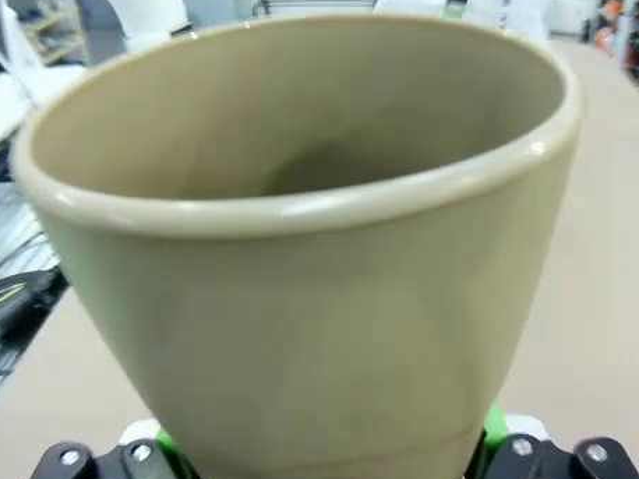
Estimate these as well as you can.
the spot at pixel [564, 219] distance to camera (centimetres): 41
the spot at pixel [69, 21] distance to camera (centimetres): 296
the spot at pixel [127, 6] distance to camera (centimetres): 68
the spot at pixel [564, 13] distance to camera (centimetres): 323
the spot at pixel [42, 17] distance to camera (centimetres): 259
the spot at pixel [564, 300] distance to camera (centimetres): 34
